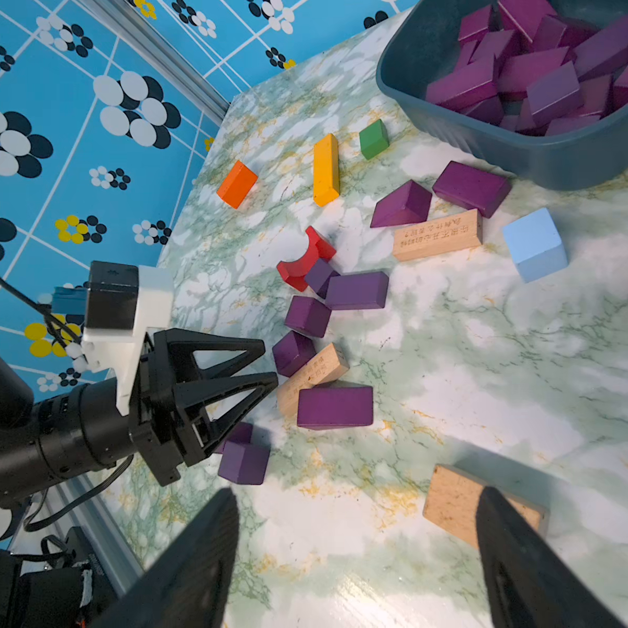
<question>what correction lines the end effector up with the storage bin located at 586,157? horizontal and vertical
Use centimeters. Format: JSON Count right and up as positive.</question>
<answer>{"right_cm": 14.0, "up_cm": 6.9}</answer>
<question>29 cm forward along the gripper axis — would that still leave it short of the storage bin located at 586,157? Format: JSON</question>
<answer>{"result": false}</answer>
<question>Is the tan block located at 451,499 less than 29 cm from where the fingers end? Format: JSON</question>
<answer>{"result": true}</answer>
